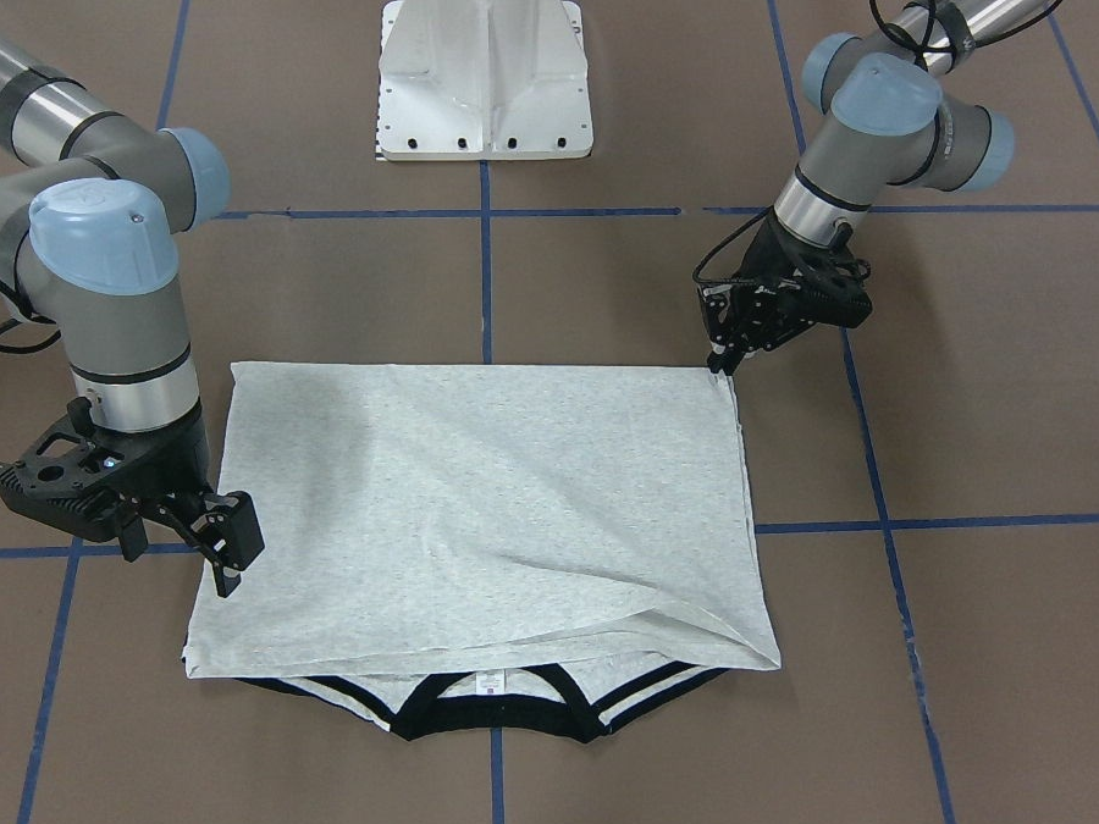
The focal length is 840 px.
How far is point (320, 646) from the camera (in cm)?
77.0
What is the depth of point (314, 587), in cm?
79.6
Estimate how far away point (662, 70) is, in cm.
111.5
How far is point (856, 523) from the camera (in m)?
0.86
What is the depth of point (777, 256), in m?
0.77
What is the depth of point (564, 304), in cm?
95.5
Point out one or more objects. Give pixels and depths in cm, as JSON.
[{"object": "grey cartoon print t-shirt", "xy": [449, 549], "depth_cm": 80.9}]
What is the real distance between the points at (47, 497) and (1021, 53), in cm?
127.4
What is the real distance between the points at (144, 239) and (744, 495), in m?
0.58
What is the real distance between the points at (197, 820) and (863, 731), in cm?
59.2
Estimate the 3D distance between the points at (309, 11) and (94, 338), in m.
0.78
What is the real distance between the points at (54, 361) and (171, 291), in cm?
45.3
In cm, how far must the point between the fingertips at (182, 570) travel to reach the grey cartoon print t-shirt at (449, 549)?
23.6
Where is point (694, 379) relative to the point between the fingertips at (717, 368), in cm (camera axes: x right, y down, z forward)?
-2.6, 1.2, -0.6
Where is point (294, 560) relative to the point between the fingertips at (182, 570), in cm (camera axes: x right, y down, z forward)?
6.1, 0.9, 10.8
